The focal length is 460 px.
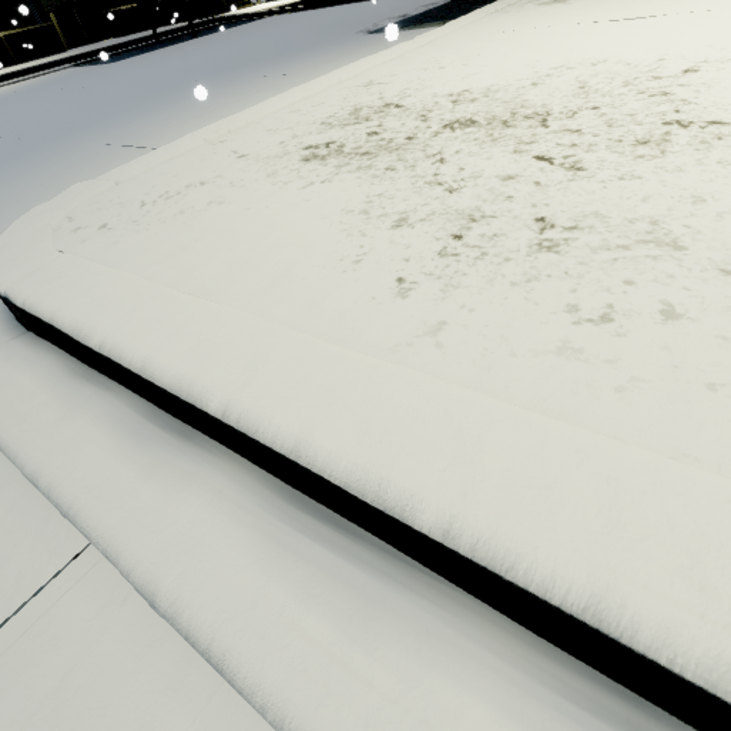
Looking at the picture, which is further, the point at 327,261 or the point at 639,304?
the point at 327,261

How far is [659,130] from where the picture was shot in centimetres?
219

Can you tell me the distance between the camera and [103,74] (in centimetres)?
1135

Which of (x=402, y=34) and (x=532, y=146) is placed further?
(x=402, y=34)

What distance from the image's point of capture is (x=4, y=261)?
86.0 inches

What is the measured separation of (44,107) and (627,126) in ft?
33.9

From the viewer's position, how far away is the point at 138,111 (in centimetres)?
651

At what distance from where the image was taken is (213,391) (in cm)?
121

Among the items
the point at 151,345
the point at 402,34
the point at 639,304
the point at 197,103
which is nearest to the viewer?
the point at 639,304

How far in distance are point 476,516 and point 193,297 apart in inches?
49.5

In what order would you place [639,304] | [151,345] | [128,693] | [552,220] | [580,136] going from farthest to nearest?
[580,136]
[552,220]
[151,345]
[639,304]
[128,693]

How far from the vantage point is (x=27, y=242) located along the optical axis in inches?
91.4

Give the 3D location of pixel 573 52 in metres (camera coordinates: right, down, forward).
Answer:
(1.65, -2.49, 3.73)

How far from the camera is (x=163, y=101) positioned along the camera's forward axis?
22.2 ft

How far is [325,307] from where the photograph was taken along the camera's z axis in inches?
58.9

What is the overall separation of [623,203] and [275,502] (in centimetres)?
162

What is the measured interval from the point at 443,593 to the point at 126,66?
15416mm

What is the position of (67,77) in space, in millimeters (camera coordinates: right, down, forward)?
(-8204, -7906, 12360)

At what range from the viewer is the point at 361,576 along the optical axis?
1001 millimetres

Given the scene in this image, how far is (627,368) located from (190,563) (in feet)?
3.80

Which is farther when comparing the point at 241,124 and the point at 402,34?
the point at 402,34

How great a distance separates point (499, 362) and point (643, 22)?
182 inches

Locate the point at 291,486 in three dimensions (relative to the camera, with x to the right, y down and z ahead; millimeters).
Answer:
(-203, 330, 1229)
